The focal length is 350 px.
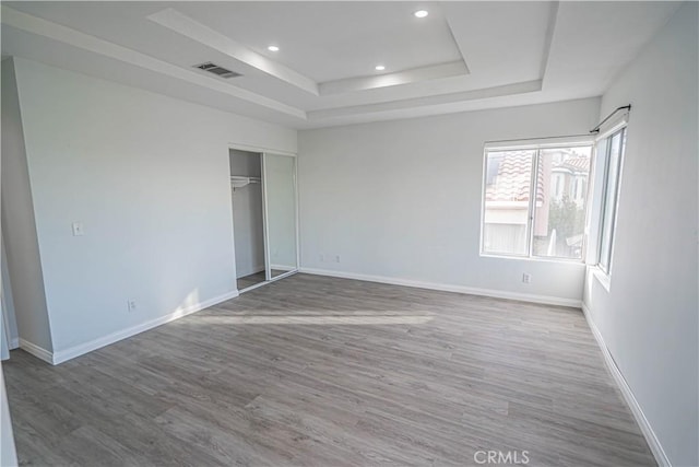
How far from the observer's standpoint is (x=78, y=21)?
2357 millimetres

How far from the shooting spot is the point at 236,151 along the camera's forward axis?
5.76 metres

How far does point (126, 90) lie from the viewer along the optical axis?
343cm

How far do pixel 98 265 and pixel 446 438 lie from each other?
3343mm

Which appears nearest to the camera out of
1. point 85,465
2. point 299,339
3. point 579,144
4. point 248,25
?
point 85,465

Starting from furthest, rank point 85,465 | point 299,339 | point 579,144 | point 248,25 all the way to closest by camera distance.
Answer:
point 579,144 > point 299,339 > point 248,25 > point 85,465

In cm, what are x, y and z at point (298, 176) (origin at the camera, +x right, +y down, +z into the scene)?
(-88, -99, 609)

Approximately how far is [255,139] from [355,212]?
74.6 inches

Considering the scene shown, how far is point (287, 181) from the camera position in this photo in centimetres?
602

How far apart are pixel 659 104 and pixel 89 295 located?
480cm

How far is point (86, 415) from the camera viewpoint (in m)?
2.41

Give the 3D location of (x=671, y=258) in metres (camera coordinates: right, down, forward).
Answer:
(1.83, 0.14, 1.99)

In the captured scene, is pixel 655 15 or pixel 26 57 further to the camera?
pixel 26 57

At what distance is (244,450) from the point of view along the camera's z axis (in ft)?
6.89

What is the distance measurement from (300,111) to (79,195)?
2854 mm

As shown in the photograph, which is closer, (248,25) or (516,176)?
(248,25)

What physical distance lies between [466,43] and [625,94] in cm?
152

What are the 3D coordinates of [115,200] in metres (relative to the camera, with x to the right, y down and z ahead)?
(-2.29, -0.32, 3.42)

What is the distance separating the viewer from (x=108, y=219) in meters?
3.38

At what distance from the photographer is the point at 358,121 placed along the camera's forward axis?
5262 mm

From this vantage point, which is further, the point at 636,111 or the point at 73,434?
the point at 636,111

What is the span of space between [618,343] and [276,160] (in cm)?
489

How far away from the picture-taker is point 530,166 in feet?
14.9
